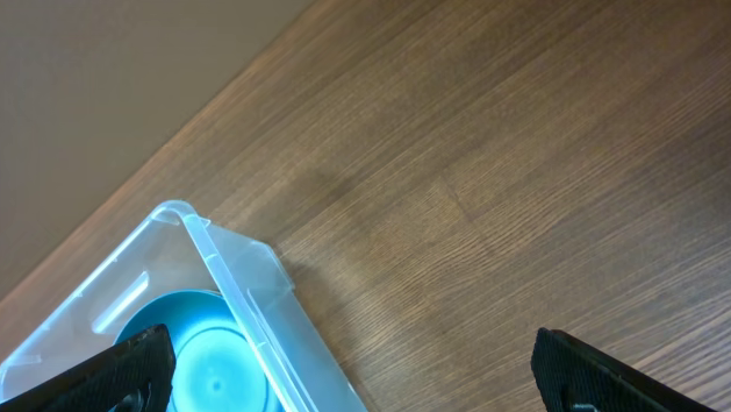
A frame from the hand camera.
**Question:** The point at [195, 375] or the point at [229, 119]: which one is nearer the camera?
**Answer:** The point at [195, 375] is in front.

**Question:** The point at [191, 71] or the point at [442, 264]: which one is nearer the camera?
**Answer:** The point at [442, 264] is in front.

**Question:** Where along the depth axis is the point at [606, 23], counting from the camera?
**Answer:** Its depth is about 14.0 inches.

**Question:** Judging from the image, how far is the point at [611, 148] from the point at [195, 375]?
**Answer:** Roughly 17.9 inches.

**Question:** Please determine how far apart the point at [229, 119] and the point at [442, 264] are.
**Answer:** It comes to 13.0 inches.

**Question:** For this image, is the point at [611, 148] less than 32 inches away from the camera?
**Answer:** Yes

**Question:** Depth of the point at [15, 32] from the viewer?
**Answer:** I'd estimate 13.3 inches.

